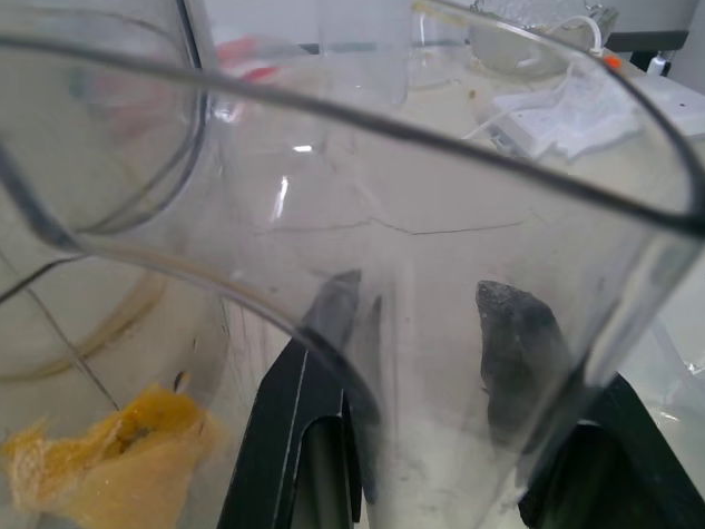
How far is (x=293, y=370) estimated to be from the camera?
6.8cm

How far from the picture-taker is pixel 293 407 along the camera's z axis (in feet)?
0.205

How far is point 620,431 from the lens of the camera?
2.45 inches

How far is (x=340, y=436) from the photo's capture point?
6.5 cm

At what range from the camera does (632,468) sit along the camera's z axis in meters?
0.059

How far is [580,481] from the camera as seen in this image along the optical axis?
0.213 feet
